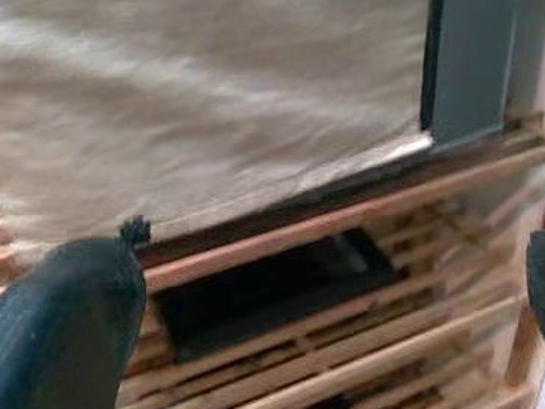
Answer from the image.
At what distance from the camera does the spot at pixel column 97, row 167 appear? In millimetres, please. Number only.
373
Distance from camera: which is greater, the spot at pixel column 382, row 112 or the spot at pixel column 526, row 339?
spot at pixel column 526, row 339
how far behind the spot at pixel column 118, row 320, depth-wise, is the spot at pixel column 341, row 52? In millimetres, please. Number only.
317
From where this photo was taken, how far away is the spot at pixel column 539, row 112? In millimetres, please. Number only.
627
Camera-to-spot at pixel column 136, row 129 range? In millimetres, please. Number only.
372
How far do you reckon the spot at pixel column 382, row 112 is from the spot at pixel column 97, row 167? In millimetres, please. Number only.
208
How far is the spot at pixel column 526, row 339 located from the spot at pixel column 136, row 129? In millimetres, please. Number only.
577
